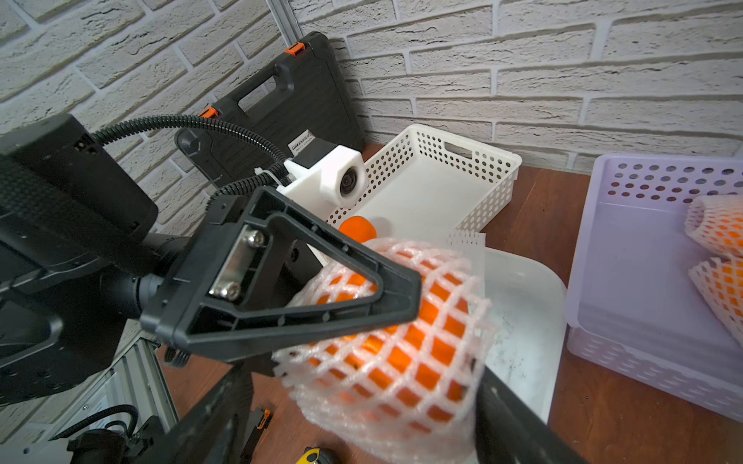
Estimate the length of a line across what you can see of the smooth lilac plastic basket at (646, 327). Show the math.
Real size ≈ 25.4 cm
Edge pixels: (653, 156), (653, 386)
Apparent size = 386 - 156 = 230 px
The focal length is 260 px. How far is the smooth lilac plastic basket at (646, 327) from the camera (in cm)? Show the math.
Distance from the camera = focal length * real size / apparent size = 260 * 25.4 / 230 = 28.7 cm
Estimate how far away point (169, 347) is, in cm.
9.8
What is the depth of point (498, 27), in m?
0.392
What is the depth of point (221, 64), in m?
0.572
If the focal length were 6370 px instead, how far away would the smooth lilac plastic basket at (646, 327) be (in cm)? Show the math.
Distance from the camera = focal length * real size / apparent size = 6370 * 25.4 / 230 = 703.5 cm
